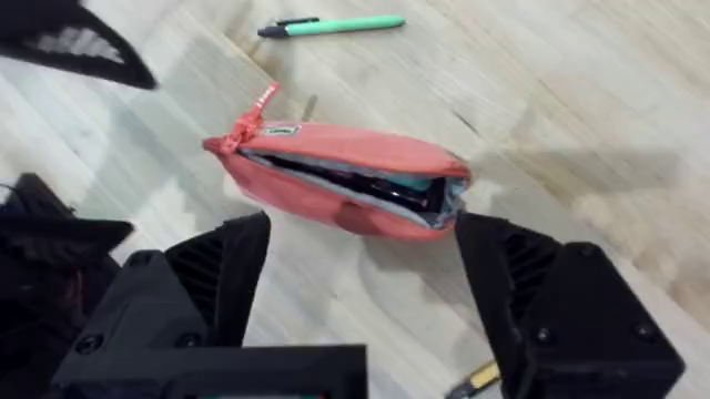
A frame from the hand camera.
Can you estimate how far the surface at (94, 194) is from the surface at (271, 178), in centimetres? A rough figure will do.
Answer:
29 centimetres
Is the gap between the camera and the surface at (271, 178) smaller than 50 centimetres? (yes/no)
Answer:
Yes
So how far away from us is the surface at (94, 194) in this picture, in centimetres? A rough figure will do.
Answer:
48 centimetres
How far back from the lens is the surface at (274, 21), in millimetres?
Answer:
407 millimetres
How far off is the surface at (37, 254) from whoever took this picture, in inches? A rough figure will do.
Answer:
9 inches
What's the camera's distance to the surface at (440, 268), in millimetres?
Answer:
381 millimetres
